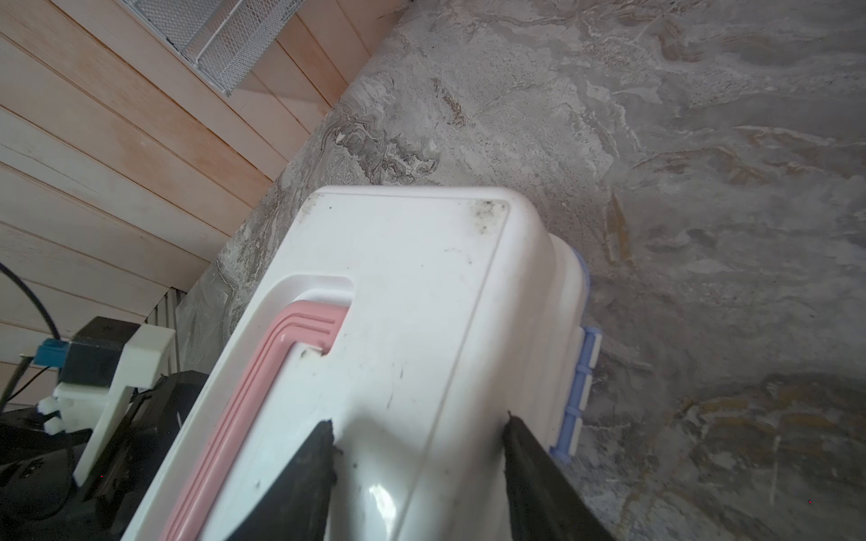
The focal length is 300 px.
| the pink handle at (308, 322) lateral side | left |
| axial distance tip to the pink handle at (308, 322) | 4.5 centimetres |
